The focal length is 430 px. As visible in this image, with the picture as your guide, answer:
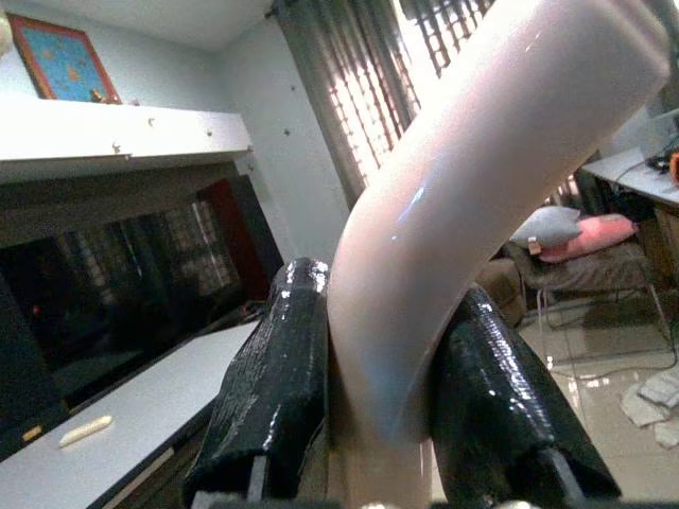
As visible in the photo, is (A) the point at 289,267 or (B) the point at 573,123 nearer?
(B) the point at 573,123

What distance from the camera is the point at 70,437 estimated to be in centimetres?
101.4

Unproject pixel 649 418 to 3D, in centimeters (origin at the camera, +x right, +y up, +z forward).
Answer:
(83.5, -45.9, 116.2)

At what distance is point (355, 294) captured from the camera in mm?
65

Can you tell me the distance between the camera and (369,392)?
0.227 ft

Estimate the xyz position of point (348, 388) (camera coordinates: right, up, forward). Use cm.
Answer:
(0.1, -2.3, 6.9)

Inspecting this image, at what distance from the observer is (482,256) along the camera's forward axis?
66 millimetres

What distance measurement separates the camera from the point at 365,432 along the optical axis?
0.228 feet

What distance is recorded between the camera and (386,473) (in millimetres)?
70

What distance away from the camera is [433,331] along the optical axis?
65 mm

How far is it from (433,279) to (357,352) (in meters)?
0.017

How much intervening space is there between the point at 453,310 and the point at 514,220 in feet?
0.056

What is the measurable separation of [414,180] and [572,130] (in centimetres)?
2.3

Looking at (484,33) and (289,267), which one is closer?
(484,33)

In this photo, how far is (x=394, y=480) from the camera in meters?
0.071

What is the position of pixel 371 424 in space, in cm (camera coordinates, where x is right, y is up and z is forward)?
(0.5, -2.9, 7.0)

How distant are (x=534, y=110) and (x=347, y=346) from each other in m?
0.043

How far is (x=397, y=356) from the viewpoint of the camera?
0.067 meters
